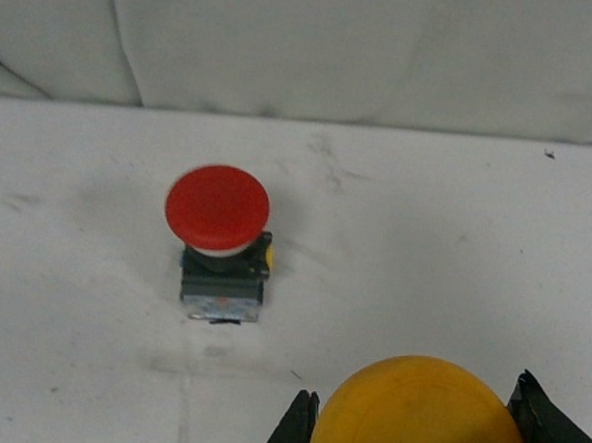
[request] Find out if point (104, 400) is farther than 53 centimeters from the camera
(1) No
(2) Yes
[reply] 1
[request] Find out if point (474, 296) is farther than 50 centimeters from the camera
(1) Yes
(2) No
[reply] 2
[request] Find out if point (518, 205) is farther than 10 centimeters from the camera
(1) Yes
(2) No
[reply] 1
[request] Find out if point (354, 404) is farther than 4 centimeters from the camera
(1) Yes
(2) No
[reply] 1
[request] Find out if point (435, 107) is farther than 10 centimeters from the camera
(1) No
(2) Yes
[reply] 2
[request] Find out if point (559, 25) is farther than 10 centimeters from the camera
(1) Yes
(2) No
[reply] 1
